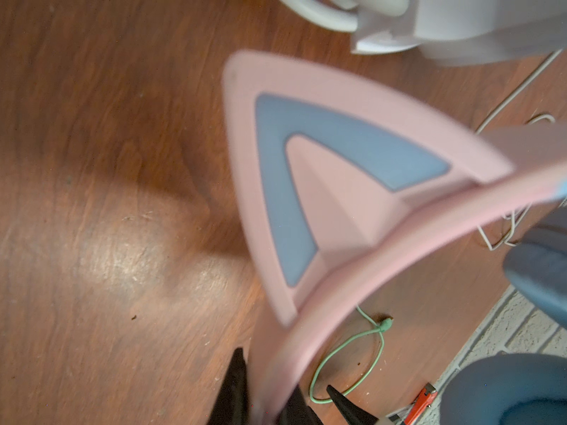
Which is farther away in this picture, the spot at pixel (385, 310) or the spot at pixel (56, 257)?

The spot at pixel (385, 310)

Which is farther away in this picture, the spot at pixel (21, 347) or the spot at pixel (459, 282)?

The spot at pixel (459, 282)

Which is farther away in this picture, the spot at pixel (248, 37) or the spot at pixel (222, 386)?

The spot at pixel (248, 37)

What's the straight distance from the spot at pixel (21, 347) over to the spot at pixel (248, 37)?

17.2 centimetres

